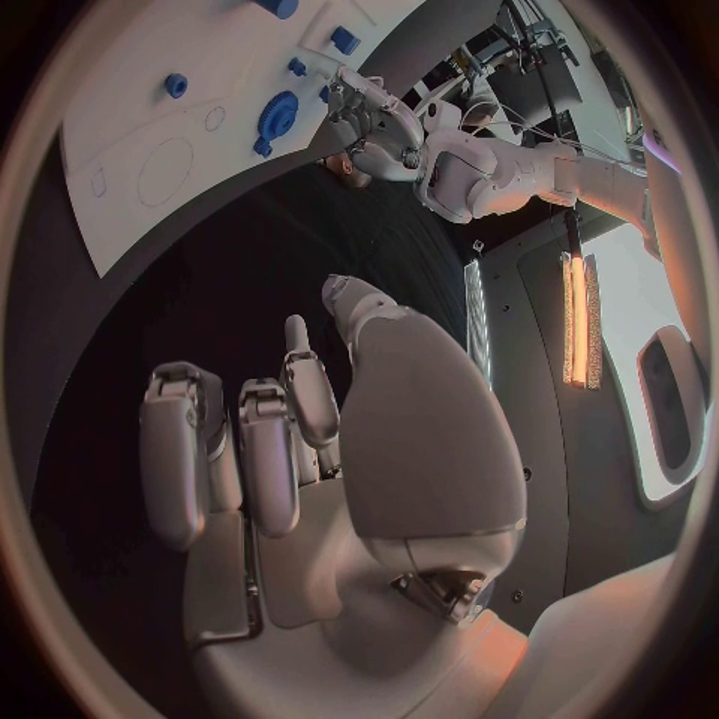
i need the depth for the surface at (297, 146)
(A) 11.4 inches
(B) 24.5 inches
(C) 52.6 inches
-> (A) 11.4 inches
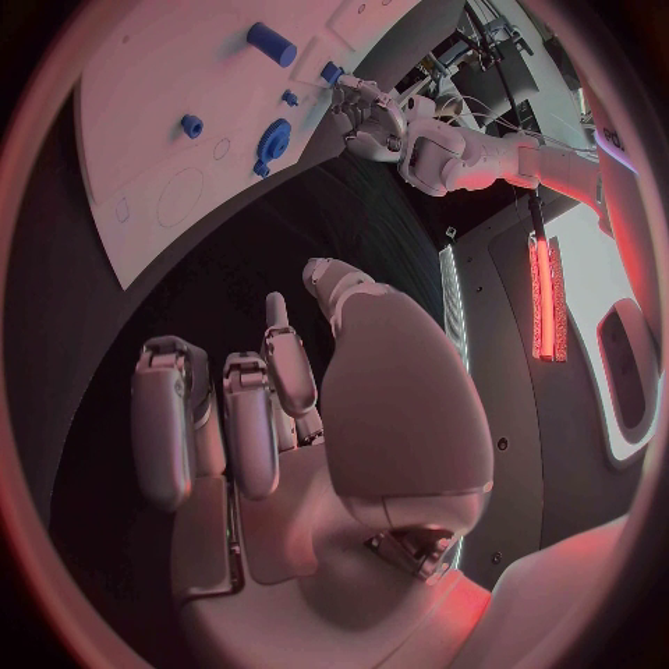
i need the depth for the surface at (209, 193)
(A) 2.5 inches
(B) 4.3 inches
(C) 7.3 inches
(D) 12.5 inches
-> (C) 7.3 inches
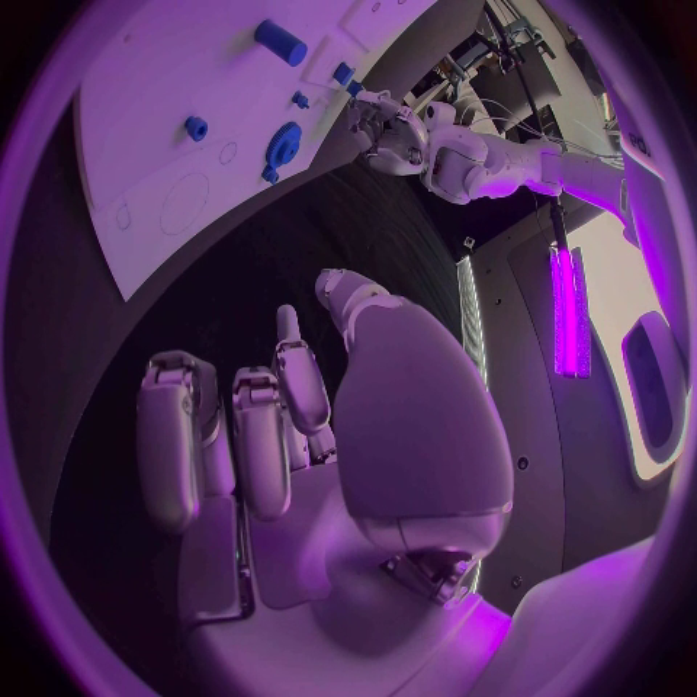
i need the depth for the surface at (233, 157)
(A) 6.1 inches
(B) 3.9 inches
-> (A) 6.1 inches
